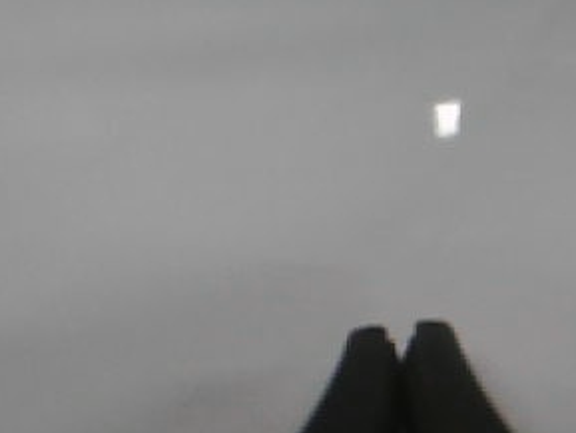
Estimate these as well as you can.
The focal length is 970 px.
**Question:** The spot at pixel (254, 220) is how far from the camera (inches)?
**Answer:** about 6.9 inches

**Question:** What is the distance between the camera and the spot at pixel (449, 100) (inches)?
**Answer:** about 6.4 inches

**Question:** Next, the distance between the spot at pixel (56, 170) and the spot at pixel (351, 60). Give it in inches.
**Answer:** about 2.2 inches

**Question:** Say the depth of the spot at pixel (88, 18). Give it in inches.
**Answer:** about 6.8 inches

